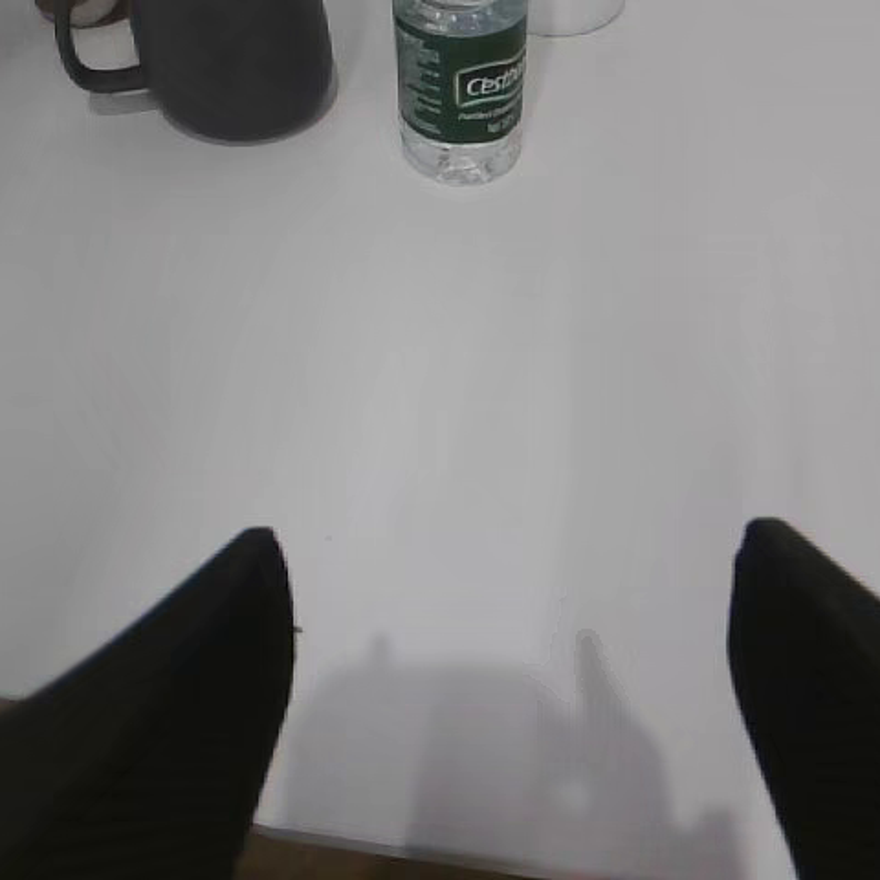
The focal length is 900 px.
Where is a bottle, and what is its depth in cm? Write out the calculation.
Location: (459, 46)
Endpoints: (400, 92), (521, 92)
Apparent size = 521 - 400 = 121 px
True size ≈ 5.2 cm
Depth = focal length · true size / apparent size = 900 · 5.2 / 121 = 38.7 cm
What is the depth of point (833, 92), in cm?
46.4
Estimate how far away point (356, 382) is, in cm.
35.7
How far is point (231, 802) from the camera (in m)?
0.098
